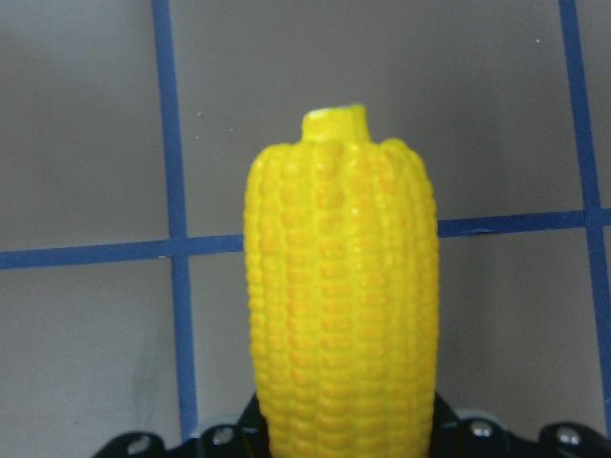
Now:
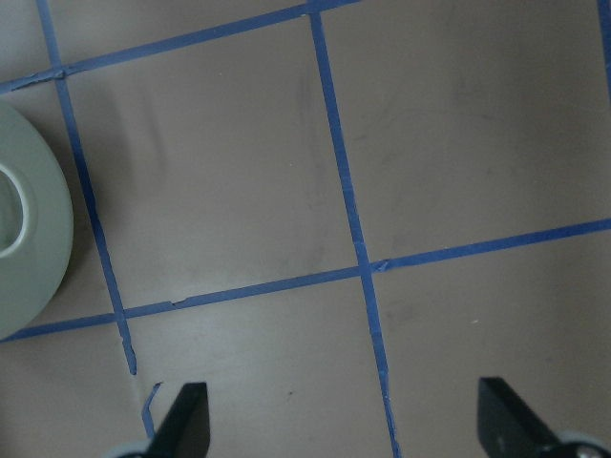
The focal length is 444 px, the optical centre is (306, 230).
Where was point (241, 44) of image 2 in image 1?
[56, 288]
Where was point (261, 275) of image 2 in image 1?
out of view
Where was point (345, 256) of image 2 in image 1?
out of view
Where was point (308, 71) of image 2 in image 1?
[158, 345]
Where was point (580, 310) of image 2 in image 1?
out of view
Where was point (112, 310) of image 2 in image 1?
out of view
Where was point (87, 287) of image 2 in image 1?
out of view
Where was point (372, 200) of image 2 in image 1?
out of view
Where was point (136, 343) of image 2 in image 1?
out of view
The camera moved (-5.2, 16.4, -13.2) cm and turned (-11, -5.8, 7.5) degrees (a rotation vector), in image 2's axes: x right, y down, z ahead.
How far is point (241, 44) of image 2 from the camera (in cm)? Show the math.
In image 1: (56, 288)
Lens distortion: small
Corrected for the turn = (56, 288) rotated by (11, 5.8, -7.5) degrees = (118, 229)
Disparity in y = 229 - 44 = 185 px
Pixels from centre = 229 - 230 = -1 px
Depth = (focal length * move down - pixels from centre * move ahead) / disparity = (444 * 16.4 - (-1) * (-13.2)) / 185 = (7281.6 - 13.2) / 185 = 7268.4 / 185 = 39.3 cm
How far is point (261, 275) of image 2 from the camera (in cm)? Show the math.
In image 1: out of view, so can't triangulate
Depth ~ 42.4 cm
